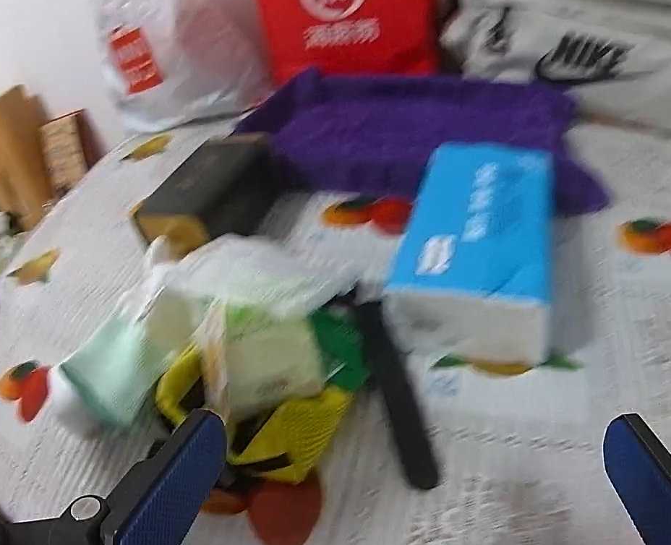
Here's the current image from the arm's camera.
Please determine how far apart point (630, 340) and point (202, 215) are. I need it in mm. 307mm
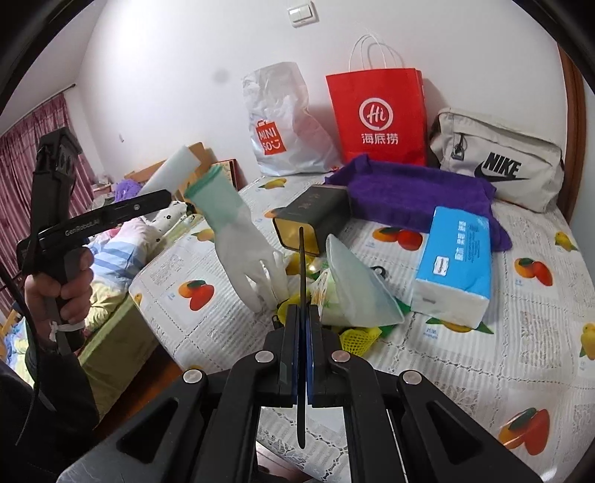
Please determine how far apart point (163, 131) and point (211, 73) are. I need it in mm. 602mm
